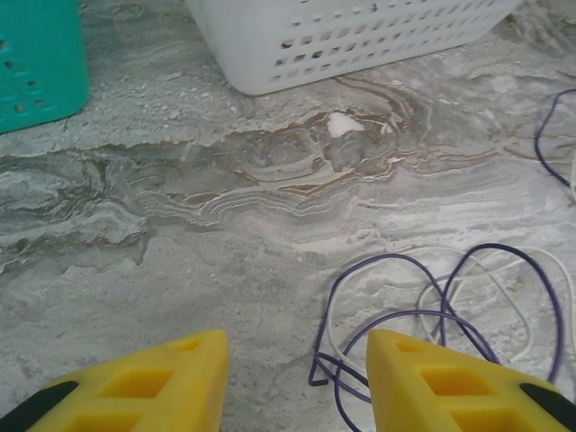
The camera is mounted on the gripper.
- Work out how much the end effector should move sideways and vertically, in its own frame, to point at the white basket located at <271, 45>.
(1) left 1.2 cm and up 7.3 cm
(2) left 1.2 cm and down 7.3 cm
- (1)
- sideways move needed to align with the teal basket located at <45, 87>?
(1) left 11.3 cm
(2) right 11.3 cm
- (1)
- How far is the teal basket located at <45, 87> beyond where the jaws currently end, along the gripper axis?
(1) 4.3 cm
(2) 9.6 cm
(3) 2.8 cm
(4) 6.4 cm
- (2)
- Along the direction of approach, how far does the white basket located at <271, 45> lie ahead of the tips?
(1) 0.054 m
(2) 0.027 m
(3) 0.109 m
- (3)
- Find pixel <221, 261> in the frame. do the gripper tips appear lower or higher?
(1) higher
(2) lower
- (2)
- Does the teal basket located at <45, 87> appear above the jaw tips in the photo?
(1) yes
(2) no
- (1)
